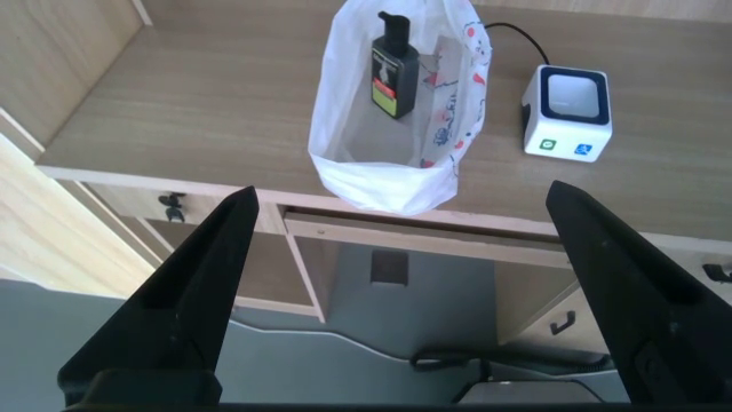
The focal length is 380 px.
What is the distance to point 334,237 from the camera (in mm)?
575

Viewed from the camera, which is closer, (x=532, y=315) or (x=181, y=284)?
(x=181, y=284)

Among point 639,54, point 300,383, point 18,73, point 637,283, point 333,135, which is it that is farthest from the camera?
point 300,383

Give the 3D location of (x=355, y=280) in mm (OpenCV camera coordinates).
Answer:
(-33, 202, 1115)

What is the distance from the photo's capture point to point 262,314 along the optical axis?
1077 mm

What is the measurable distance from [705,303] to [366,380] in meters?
0.998

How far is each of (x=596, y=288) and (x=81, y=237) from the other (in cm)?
83.4

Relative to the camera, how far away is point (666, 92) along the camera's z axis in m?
0.557

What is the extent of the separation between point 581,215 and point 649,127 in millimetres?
537

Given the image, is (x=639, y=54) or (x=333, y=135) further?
(x=639, y=54)

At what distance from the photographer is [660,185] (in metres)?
0.464

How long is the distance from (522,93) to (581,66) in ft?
0.409

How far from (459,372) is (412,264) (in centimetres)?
32.3

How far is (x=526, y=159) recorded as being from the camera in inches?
19.10

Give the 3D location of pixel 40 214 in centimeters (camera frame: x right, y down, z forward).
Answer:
(-55.2, 0.3, 63.0)

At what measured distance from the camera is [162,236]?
2.272 feet

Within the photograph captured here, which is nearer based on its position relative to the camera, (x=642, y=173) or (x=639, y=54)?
(x=642, y=173)

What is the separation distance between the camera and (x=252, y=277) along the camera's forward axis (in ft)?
3.242

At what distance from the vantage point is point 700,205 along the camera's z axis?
1.472 ft

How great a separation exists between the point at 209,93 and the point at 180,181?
0.162 meters

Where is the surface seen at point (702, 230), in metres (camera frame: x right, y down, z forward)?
(0.387, 0.020, 0.430)

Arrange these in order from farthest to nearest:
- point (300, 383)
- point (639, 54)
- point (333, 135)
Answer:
point (300, 383) > point (639, 54) > point (333, 135)

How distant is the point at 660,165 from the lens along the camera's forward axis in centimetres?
48.2
